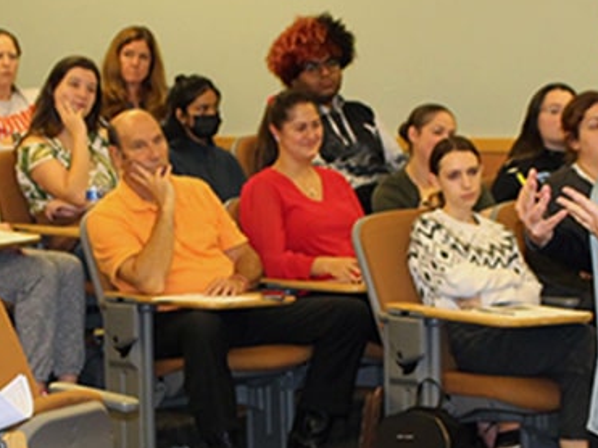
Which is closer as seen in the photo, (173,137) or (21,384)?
(21,384)

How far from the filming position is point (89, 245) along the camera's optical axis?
550 cm

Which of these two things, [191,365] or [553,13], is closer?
[191,365]

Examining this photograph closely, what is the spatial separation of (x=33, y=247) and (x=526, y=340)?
75.1 inches

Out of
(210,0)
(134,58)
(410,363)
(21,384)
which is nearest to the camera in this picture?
(21,384)

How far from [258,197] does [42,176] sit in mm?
863

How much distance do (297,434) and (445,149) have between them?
1.01 meters

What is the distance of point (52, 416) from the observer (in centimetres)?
381

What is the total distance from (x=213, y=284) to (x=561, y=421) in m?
1.21

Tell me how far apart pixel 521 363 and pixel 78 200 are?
1.85 metres

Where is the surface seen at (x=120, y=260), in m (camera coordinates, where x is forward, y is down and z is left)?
(5.43, 0.11, 0.56)

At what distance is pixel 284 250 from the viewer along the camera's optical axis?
19.0 ft

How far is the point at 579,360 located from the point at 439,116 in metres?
1.48

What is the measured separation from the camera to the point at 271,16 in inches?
331

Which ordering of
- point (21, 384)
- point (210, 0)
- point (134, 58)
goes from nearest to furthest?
point (21, 384) < point (134, 58) < point (210, 0)

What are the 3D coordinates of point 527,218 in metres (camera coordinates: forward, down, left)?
(2.93, -0.01, -0.39)

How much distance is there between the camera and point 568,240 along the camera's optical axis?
3.07 m

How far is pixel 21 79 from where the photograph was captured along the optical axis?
8777 mm

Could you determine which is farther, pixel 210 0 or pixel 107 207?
pixel 210 0

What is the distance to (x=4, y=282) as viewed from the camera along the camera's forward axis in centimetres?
577

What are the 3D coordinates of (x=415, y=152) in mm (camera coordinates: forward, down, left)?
(6255, -259, -420)

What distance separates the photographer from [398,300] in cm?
529

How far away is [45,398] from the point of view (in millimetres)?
3870
